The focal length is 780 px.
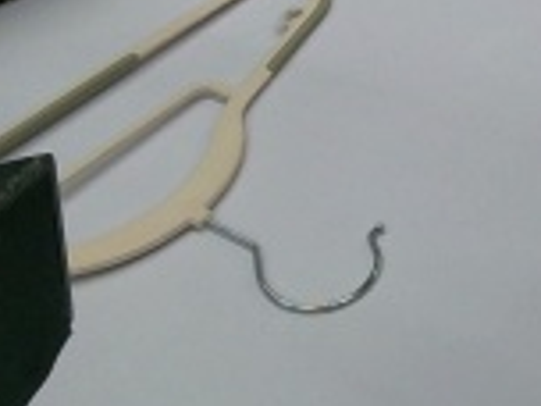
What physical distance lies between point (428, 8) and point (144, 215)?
0.210m

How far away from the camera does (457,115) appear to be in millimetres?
351

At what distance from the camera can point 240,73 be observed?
1.344 ft

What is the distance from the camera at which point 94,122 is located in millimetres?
396

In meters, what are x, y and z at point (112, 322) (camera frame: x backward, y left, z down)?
(-0.293, 0.056, 0.043)

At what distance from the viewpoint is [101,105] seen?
1.334ft

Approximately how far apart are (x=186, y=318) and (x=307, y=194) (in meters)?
0.076

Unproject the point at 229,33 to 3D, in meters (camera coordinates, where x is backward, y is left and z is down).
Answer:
(-0.445, 0.023, -0.098)

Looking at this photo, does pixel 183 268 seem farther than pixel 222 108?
No

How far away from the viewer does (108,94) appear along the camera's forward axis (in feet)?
1.357

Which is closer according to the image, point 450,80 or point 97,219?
point 97,219

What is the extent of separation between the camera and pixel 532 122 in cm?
33.9

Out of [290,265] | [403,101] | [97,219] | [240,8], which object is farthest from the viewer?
[240,8]

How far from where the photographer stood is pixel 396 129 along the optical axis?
0.351m

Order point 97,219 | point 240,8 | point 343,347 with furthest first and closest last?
1. point 240,8
2. point 97,219
3. point 343,347

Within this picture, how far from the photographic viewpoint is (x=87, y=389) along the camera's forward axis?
272 millimetres

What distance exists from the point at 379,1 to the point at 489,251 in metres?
0.211

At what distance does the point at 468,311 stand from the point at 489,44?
18.1 cm

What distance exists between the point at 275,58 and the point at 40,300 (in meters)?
0.329

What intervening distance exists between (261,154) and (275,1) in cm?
15.0

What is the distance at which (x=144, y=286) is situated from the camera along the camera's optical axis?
0.303 m

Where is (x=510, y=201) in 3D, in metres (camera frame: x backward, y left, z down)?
(-0.304, -0.097, -0.001)

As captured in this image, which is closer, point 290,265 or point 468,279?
point 468,279
